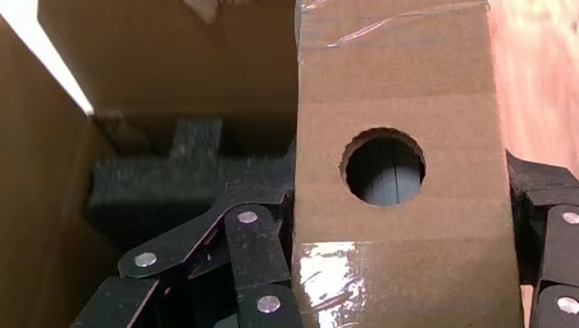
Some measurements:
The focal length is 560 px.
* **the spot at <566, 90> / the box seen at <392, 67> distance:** 50.4 inches
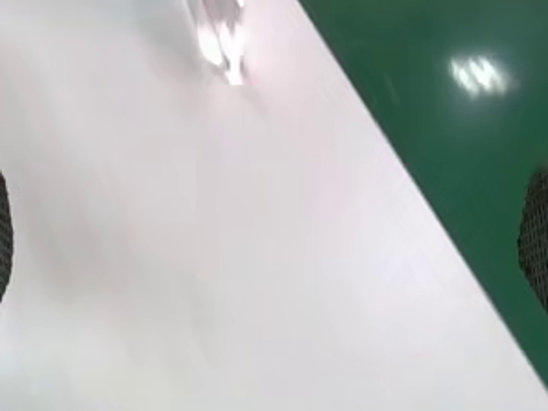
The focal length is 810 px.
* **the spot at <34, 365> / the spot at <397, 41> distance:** 60.4 inches
